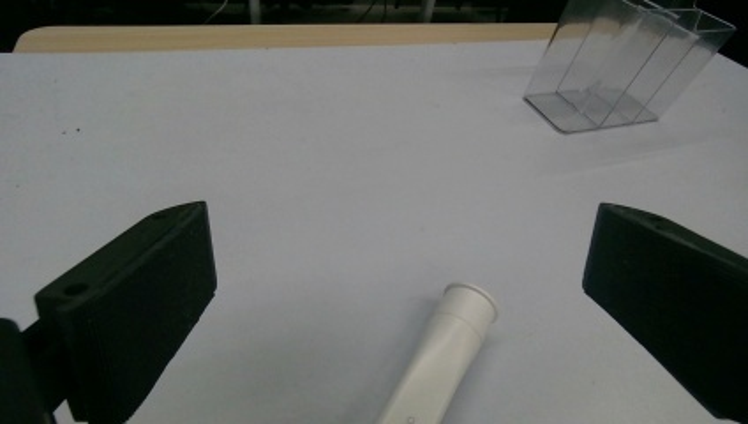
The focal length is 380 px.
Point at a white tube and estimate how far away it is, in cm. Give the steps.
Location: (441, 352)
Edges: (417, 349), (465, 374)
Apparent size = √((465 − 417)² + (374 − 349)²) = 54 px
True size ≈ 2.1 cm
Depth = focal length × true size / apparent size = 380 × 2.1 / 54 = 14.8 cm
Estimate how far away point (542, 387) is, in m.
0.173
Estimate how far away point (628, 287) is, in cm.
8.0
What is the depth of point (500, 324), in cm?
19.2
